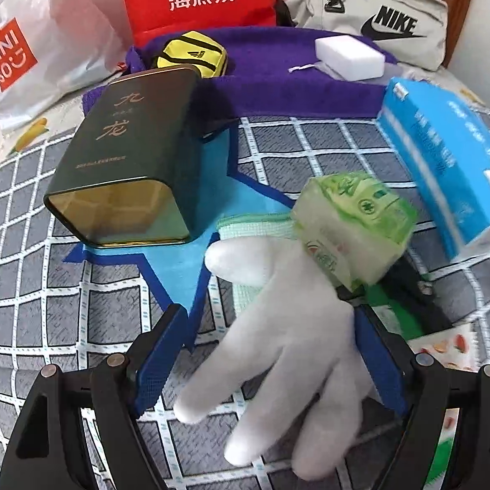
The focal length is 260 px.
Input: Does the green tissue pack have a width larger than 100 millimetres?
[A] Yes [B] No
Output: [B] No
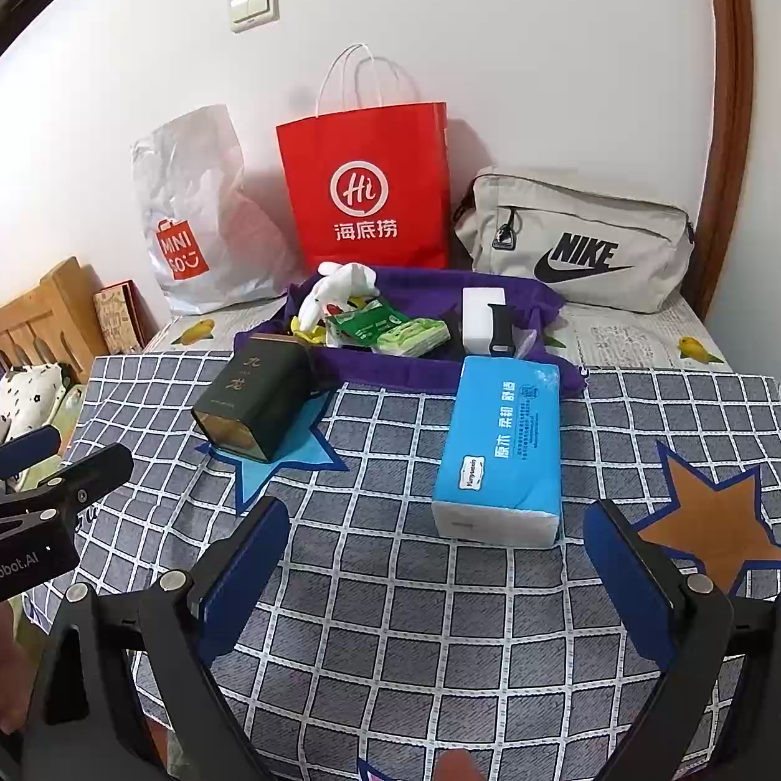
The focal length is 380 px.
Input: Does the tissue pack have a width larger than 40 millimetres?
[A] No [B] Yes
Output: [B] Yes
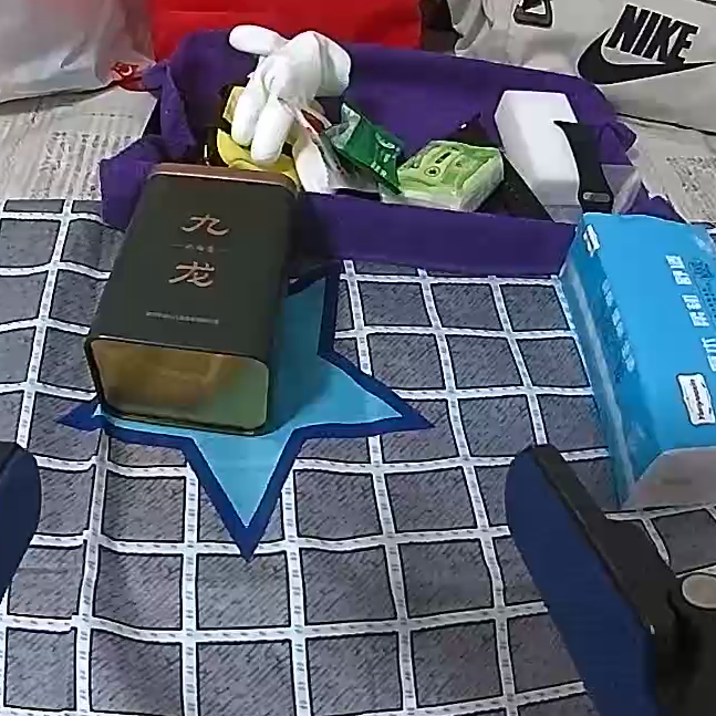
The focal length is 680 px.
Input: Does the dark tea tin have a width larger than 53 millimetres?
[A] No [B] Yes
Output: [B] Yes
